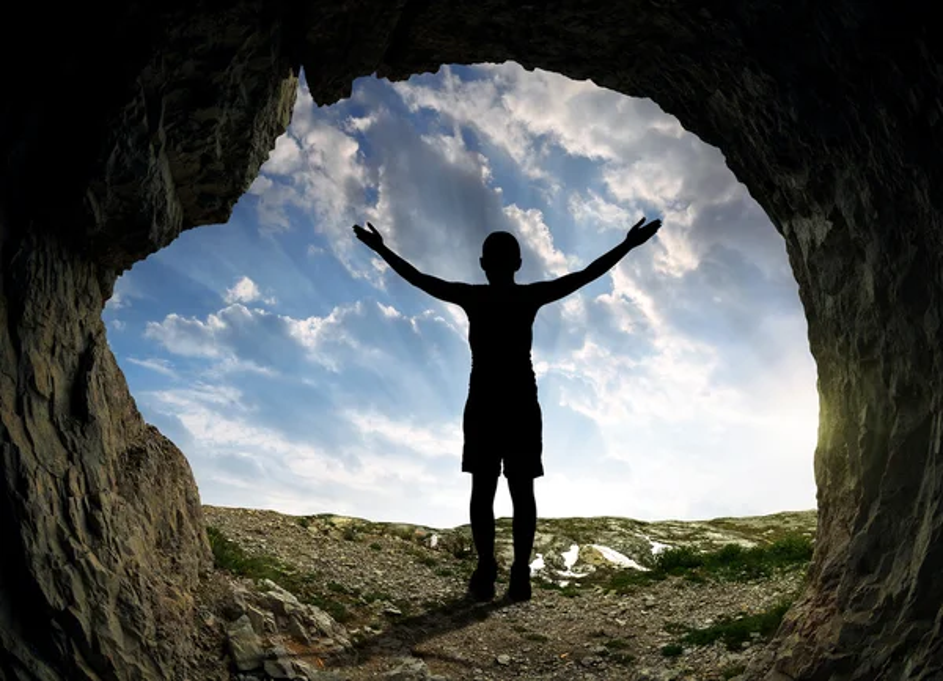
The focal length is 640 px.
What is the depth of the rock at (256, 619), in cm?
746.9
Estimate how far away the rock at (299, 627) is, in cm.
771.7
